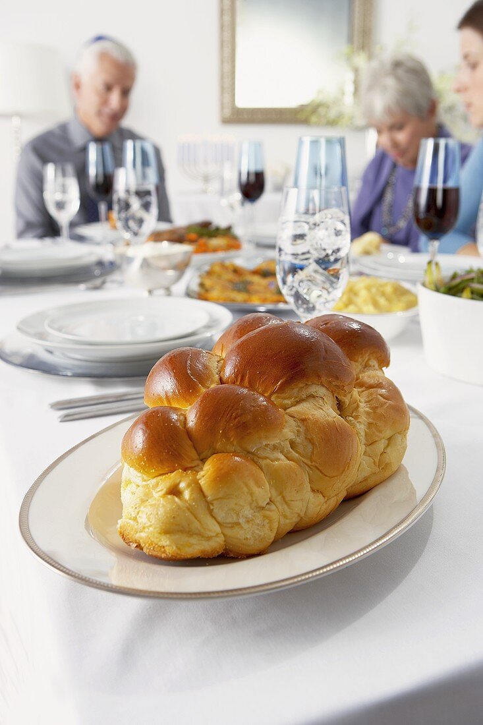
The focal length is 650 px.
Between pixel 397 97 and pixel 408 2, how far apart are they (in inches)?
126

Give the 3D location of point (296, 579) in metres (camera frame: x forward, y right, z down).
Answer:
(0.39, 0.03, 0.13)

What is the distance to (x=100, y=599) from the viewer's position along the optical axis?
0.44 meters

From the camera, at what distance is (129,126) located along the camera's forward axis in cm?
484

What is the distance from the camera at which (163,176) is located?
3361 millimetres

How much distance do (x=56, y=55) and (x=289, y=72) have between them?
1793 mm

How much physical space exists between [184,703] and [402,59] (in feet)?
9.27

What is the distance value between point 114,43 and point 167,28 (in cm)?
185

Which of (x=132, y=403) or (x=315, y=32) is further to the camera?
(x=315, y=32)

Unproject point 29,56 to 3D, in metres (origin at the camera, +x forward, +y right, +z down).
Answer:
(3.97, -1.29, -1.86)

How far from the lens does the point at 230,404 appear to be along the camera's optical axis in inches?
17.7

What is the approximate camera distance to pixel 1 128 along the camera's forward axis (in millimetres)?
4520

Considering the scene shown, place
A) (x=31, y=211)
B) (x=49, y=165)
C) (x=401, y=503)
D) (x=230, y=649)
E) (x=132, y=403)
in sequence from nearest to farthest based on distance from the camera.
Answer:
(x=230, y=649)
(x=401, y=503)
(x=132, y=403)
(x=49, y=165)
(x=31, y=211)

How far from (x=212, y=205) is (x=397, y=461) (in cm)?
315

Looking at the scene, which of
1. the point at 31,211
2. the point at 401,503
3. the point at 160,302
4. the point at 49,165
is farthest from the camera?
the point at 31,211

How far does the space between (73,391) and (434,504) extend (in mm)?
484

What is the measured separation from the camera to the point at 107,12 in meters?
4.58

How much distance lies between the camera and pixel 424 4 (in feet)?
17.3

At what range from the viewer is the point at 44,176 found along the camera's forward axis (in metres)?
3.02

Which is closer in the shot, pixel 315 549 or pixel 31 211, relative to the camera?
pixel 315 549

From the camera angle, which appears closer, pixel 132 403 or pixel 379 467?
pixel 379 467

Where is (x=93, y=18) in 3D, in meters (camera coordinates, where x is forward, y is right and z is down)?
(4.53, -1.02, -2.39)

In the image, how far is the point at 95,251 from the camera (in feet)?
5.12
